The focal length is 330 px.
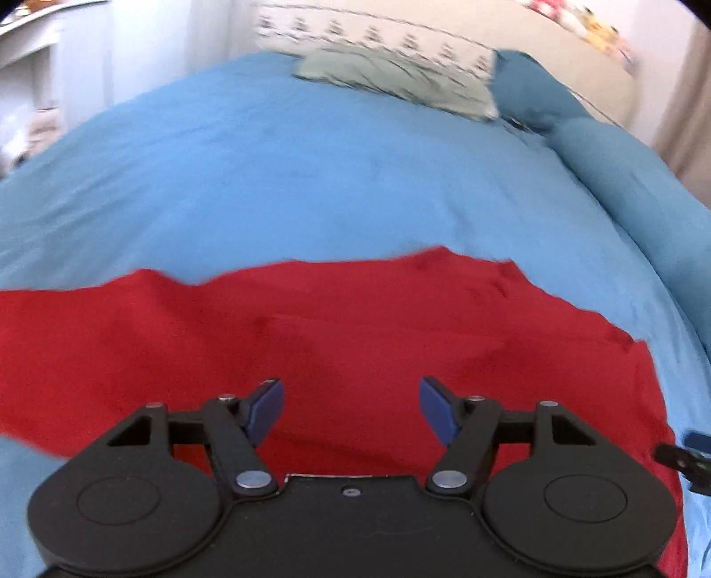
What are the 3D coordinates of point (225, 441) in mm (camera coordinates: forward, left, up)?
(73, 32, -34)

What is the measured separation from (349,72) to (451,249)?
828mm

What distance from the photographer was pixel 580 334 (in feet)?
0.946

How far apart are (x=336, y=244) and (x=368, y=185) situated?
0.458 feet

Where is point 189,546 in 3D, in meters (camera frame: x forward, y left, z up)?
(0.038, 0.027, -0.039)

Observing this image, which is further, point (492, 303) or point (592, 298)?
point (592, 298)

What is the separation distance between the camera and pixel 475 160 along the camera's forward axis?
0.584 meters

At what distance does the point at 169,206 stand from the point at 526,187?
602mm

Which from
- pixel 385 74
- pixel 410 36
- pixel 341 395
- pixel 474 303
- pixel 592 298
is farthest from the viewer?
pixel 410 36

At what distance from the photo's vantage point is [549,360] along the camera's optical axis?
9.98 inches

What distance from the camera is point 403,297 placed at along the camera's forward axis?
27.0 centimetres

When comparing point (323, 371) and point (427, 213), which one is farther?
point (427, 213)

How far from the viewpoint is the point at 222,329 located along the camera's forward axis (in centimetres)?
21.4

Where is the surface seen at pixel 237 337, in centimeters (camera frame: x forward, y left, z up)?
(21.2, 7.9, -2.1)

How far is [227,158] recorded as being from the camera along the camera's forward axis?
38.5 cm

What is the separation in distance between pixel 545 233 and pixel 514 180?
190 mm

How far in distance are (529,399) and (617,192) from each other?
68.9 cm

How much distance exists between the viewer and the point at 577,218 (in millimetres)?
521

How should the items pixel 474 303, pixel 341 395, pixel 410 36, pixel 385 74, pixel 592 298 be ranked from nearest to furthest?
pixel 341 395
pixel 474 303
pixel 592 298
pixel 385 74
pixel 410 36

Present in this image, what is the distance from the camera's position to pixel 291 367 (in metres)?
0.206

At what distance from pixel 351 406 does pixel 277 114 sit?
561 mm

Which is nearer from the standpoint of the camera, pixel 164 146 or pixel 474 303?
pixel 474 303

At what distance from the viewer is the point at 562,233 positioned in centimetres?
45.6
